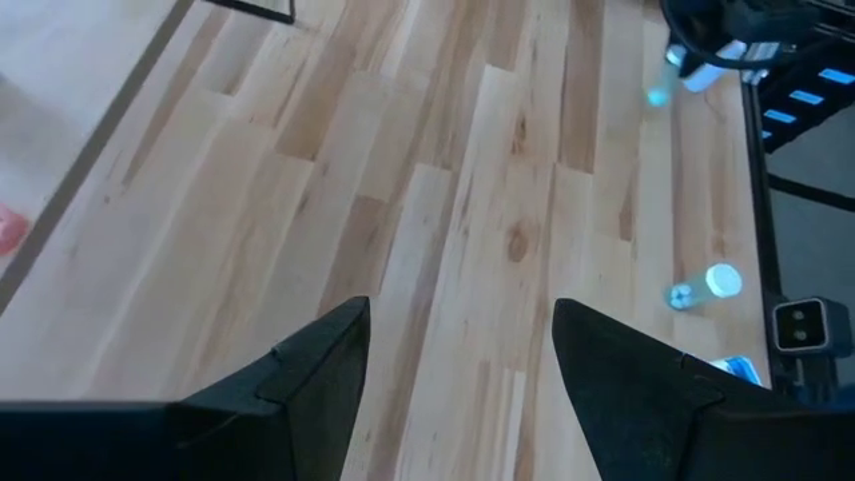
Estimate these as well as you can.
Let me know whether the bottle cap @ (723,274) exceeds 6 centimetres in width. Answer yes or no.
no
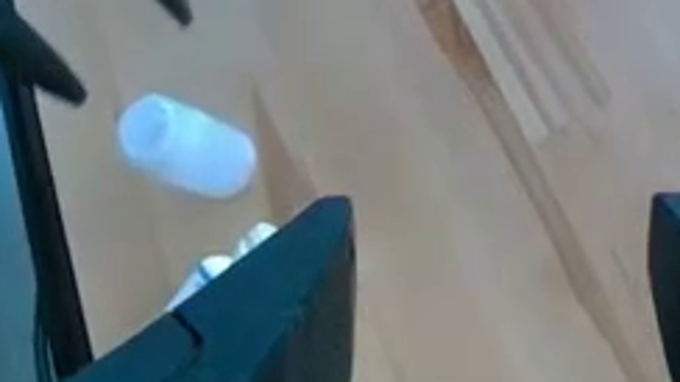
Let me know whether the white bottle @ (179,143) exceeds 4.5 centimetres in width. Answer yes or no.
no
